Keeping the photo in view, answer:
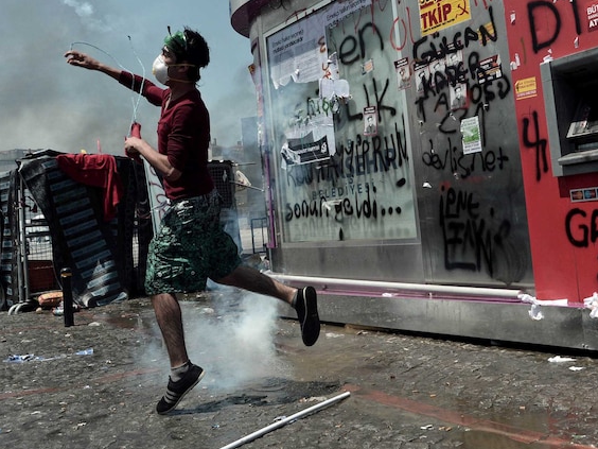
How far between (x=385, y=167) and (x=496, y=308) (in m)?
1.65

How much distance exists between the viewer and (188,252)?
11.3 feet

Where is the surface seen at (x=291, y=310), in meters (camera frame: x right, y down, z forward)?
(-0.07, 0.80, 5.89)

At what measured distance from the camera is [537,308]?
386cm

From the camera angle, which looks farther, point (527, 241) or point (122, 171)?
point (122, 171)

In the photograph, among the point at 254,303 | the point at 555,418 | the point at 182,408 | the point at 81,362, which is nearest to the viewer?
the point at 555,418

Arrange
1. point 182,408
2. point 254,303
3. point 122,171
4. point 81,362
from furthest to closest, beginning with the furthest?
point 122,171
point 254,303
point 81,362
point 182,408

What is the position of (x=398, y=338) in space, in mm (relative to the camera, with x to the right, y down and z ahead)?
(763, 870, 4803)

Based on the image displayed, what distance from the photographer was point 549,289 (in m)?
3.98

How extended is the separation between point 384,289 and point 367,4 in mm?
2434

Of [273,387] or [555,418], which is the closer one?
[555,418]

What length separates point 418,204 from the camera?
193 inches

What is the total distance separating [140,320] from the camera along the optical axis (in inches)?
294

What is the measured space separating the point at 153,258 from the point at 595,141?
8.77ft

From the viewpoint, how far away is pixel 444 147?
4.61 meters

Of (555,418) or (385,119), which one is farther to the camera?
(385,119)

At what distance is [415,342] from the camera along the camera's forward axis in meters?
4.60

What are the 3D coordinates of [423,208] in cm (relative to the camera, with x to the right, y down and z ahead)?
(98, -13, 484)

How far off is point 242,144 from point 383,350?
9.16 metres

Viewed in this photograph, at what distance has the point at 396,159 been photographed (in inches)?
202

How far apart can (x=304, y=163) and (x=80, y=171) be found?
484 cm

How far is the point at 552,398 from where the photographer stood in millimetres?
3025

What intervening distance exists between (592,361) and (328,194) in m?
2.95
